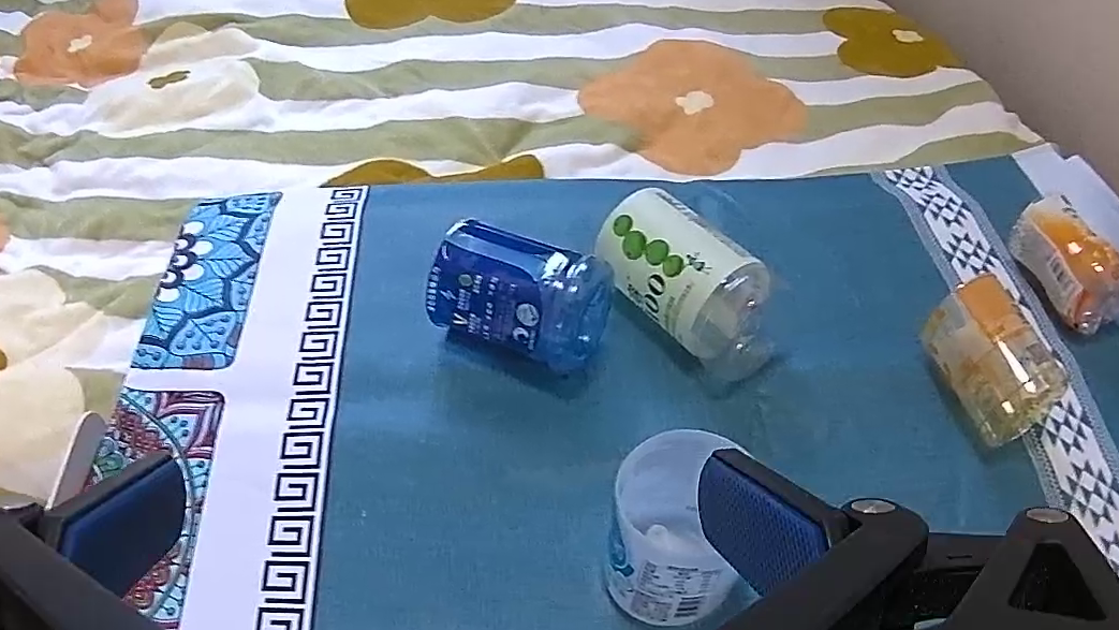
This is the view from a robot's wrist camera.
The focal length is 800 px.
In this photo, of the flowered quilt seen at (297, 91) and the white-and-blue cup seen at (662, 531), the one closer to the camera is the white-and-blue cup.
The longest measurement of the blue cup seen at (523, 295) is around 10.0 cm.
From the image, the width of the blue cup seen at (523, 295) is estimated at 6.3 cm.
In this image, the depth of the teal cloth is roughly 39.6 cm.
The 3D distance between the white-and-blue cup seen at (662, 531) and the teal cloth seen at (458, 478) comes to 12.9 cm.
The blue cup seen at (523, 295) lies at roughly 40.8 cm from the camera.
